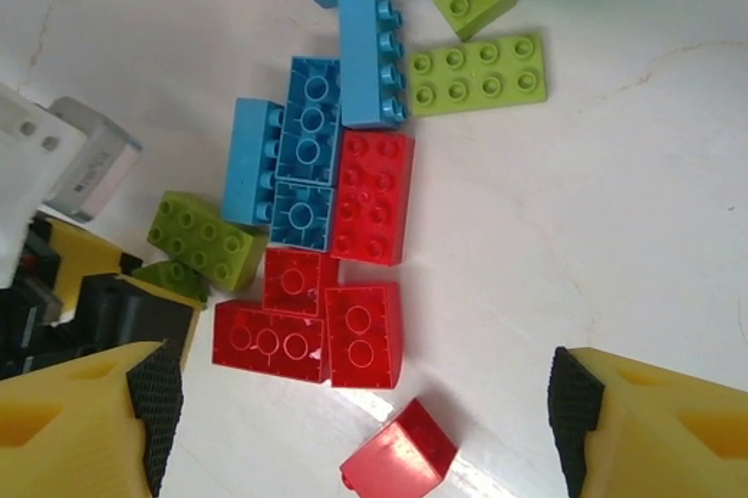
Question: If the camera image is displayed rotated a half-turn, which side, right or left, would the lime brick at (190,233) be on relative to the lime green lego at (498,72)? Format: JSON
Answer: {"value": "right"}

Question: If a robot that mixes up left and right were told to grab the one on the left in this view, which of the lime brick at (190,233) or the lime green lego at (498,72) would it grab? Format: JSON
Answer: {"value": "the lime green lego"}

